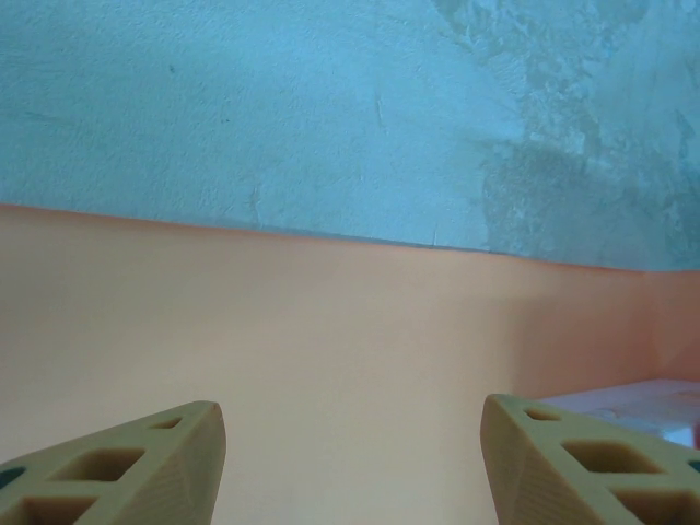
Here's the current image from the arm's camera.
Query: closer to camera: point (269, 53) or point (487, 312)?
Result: point (269, 53)
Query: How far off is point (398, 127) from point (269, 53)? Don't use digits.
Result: seven centimetres
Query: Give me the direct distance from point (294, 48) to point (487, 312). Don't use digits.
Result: fifteen centimetres
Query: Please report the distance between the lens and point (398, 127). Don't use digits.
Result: twenty centimetres
